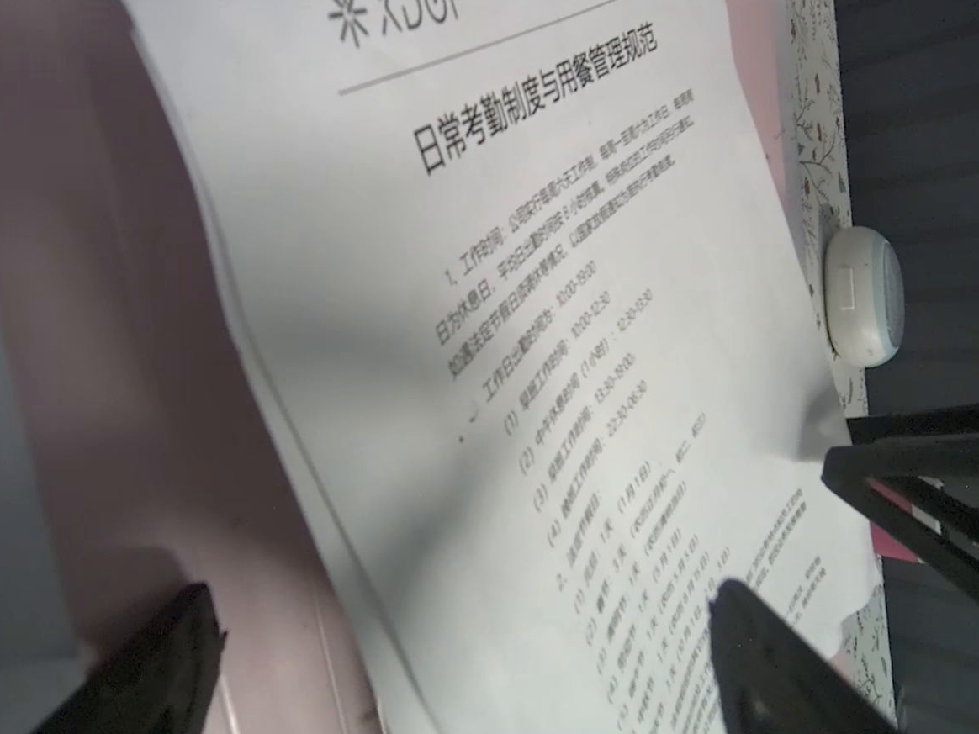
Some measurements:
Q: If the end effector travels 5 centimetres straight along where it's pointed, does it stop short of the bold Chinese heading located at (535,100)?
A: Yes
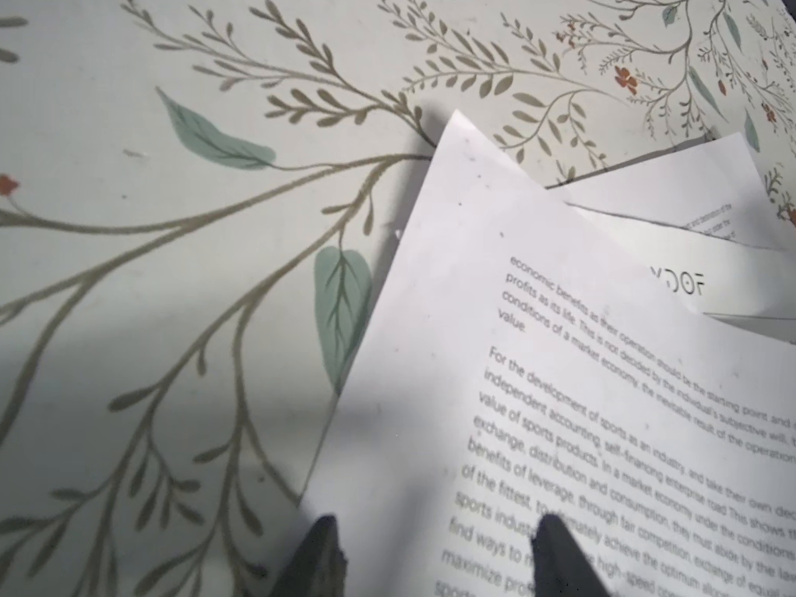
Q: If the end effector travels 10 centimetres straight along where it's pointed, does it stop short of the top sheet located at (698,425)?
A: No
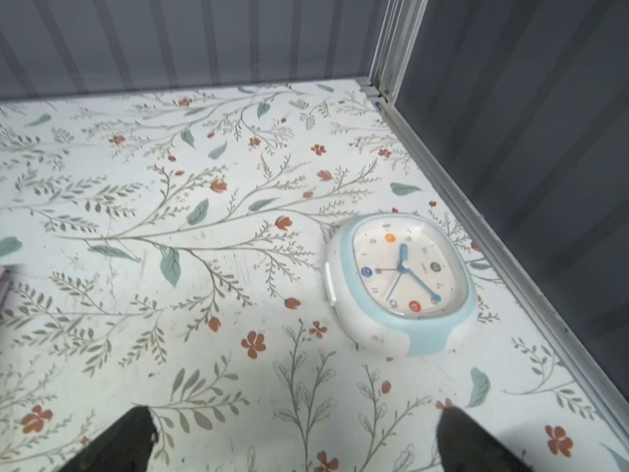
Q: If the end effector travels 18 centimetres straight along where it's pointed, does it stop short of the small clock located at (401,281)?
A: No
